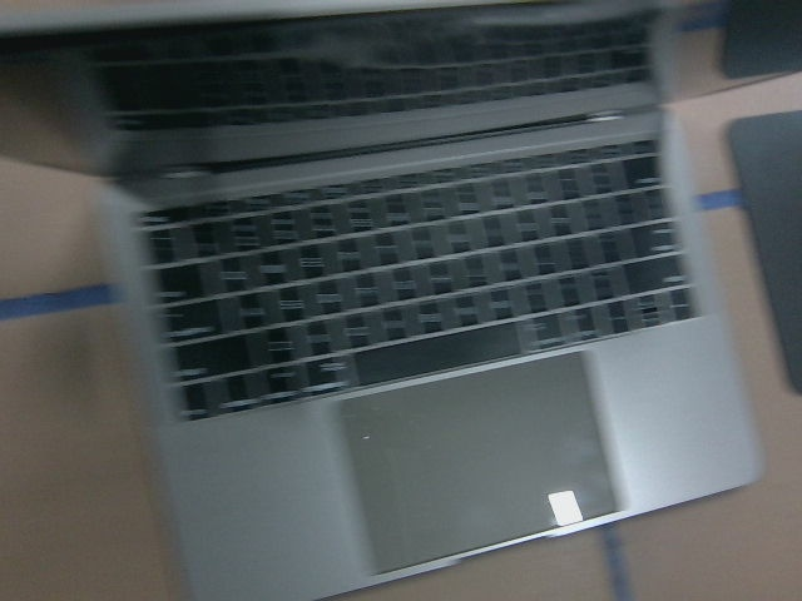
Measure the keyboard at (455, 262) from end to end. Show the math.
Actual size ≈ 28.1 cm
Opposite edges: (158, 318), (675, 222)
Size in pixels = √((675 − 158)² + (318 − 222)²) = 526 px
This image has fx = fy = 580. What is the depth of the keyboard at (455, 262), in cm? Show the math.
Distance from the camera = focal length × actual size ÷ size in pixels = 580 × 28.1 ÷ 526 = 31.0 cm
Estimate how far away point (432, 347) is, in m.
0.302
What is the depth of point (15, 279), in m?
0.279
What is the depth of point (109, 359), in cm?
28.2
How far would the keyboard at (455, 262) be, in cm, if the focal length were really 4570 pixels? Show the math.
Distance from the camera = focal length × actual size ÷ size in pixels = 4570 × 28.1 ÷ 526 = 244.1 cm
